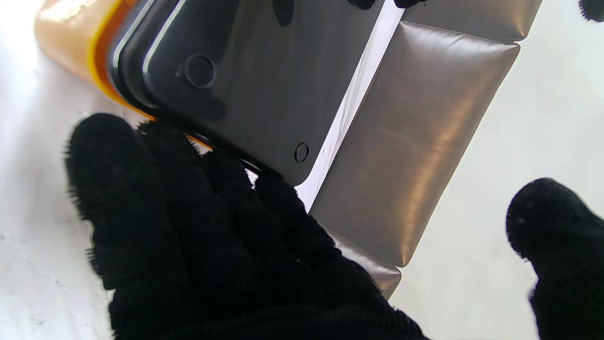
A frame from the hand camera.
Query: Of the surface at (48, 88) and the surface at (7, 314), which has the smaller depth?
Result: The surface at (48, 88), by the look of it.
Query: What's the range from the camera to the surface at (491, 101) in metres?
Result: 0.397 m.
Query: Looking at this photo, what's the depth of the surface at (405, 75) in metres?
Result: Roughly 0.457 m.
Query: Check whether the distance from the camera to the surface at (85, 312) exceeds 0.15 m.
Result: Yes.
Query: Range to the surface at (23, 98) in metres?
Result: About 0.121 m.
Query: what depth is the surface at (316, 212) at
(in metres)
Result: 0.479 m from the camera.
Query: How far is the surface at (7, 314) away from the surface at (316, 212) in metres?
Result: I get 0.381 m.
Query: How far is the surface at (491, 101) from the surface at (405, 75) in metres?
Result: Straight line: 0.135 m.
